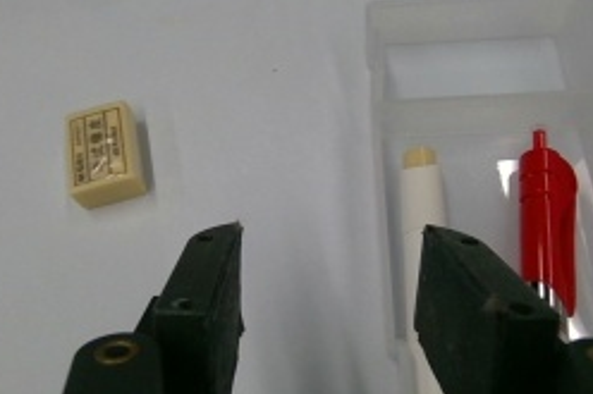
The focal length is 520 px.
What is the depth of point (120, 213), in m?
0.178
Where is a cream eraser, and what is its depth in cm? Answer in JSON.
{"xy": [106, 158], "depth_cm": 17.2}
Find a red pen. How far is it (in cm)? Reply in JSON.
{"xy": [548, 185], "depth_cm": 15.2}
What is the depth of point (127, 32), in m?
0.213
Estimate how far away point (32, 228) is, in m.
0.180
